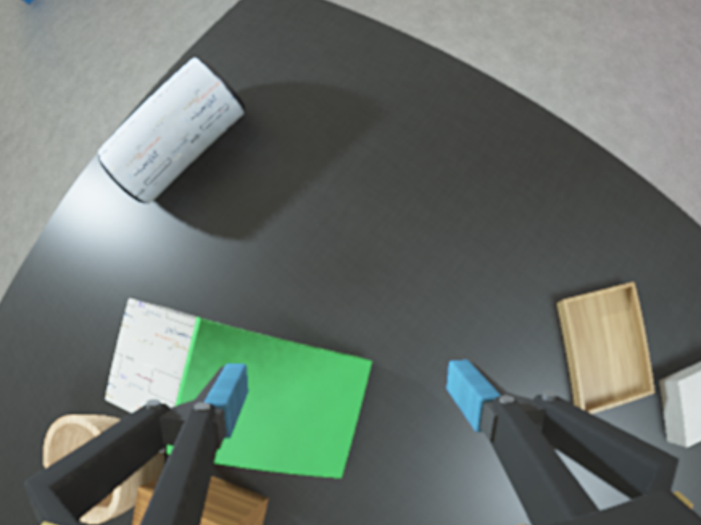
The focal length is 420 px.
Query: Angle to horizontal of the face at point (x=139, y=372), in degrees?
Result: 0°
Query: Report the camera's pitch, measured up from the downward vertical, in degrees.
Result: 17°
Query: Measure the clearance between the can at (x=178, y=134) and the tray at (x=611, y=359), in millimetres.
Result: 284 mm
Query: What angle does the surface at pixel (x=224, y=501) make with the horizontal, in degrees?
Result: 90°
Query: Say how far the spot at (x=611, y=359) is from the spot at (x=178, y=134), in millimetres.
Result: 363 mm
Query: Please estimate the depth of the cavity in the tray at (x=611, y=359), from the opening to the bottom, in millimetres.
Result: 12 mm
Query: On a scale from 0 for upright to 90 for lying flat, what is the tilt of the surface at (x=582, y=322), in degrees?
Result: 90°
